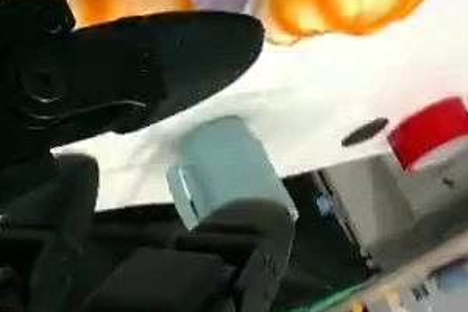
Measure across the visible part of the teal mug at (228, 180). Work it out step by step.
Actual span ≈ 8.6 cm
Opposite edges: (176, 207), (268, 160)
Apparent span = √((268 - 176)² + (207 - 160)²) = 103 px
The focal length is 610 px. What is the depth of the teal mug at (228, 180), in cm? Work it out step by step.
Distance = focal length · actual span / apparent span = 610 · 8.6 / 103 = 50.9 cm
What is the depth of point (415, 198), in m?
2.212
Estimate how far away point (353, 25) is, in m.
0.356
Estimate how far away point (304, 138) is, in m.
0.631
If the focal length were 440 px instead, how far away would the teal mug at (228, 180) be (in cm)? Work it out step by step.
Distance = focal length · actual span / apparent span = 440 · 8.6 / 103 = 36.7 cm
